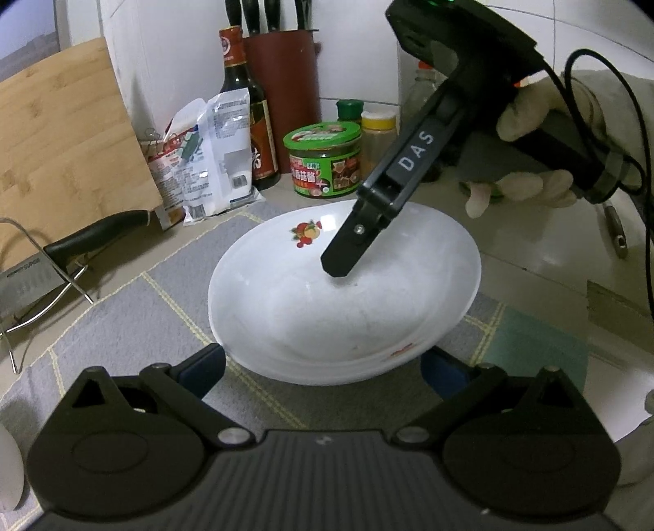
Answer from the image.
In camera coordinates, the fruit-printed plate at (327, 294) has a depth of 198 millimetres.
Along the camera's viewing axis, the point at (112, 358) is 210 millimetres out.
Looking through the camera, the point at (95, 244) is about 251 millimetres away.
Of the point at (80, 177) and the point at (556, 195), the one in front from the camera's view is the point at (556, 195).
The point at (164, 311) is at a depth of 254 millimetres.
The difference in camera distance, the point at (217, 197) minus the point at (285, 497), is 319 millimetres.
Straight-line distance, the point at (285, 497) to the fruit-printed plate at (327, 294): 158 millimetres.
